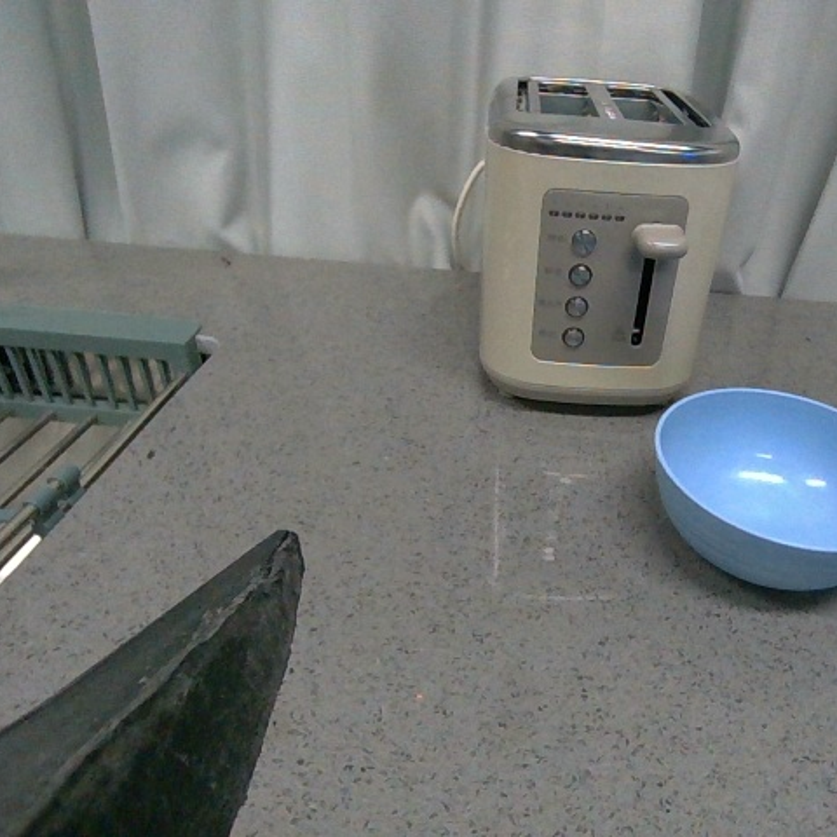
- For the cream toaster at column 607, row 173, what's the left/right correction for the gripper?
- Right by 1.6 inches.
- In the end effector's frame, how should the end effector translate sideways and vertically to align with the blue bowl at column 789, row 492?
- Right by 6.0 inches and down by 6.9 inches.
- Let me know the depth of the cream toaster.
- 15.7 inches.
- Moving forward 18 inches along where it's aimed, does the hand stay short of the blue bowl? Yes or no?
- No.
